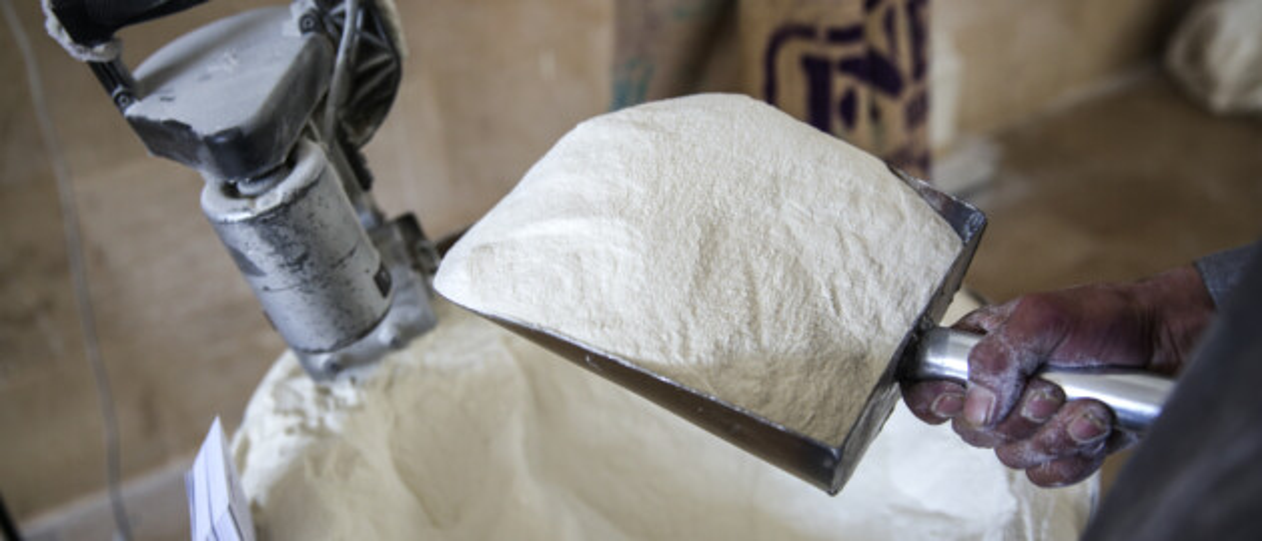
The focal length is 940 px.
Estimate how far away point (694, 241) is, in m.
0.508
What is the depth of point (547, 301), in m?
0.499
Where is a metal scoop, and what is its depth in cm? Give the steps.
Position in the image: (876, 409)
Opposite edges: (479, 313), (1164, 379)
Apparent span = sqrt((1164 - 479)**2 + (379 - 313)**2) = 688 px
Physical span ~ 35.0 cm
Distance = focal length * physical span / apparent span = 940 * 35.0 / 688 = 47.8 cm
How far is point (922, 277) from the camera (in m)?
0.521
